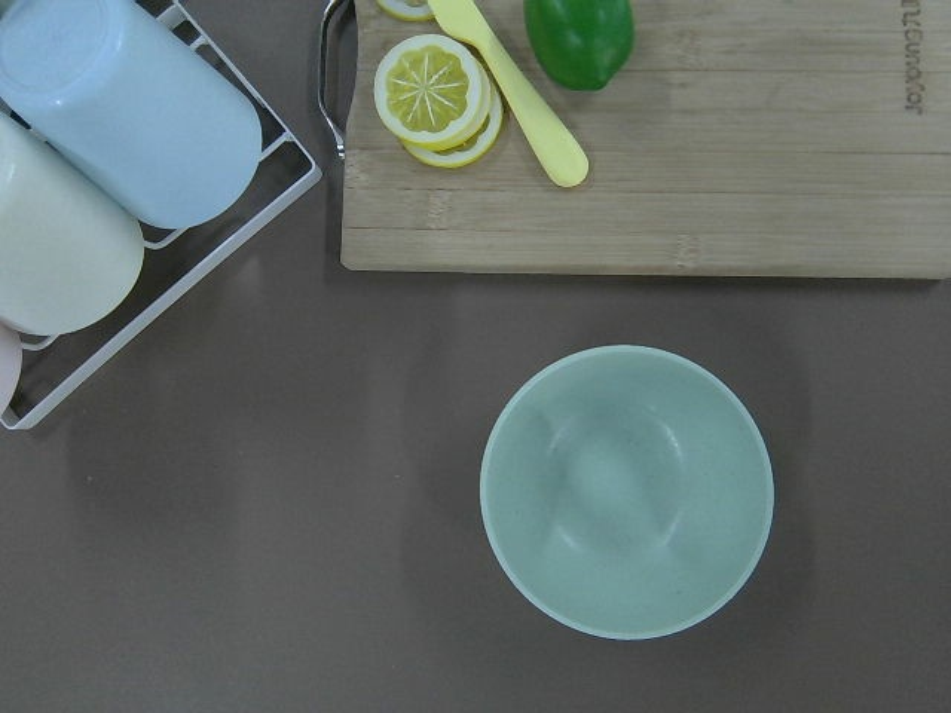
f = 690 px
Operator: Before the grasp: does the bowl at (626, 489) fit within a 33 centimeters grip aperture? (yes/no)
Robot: Yes
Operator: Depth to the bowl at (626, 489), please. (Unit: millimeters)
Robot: Roughly 377 millimeters
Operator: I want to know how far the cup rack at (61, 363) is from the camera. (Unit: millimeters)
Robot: Roughly 399 millimeters
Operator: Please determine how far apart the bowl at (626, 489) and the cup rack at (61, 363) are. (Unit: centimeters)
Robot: Roughly 33.0 centimeters
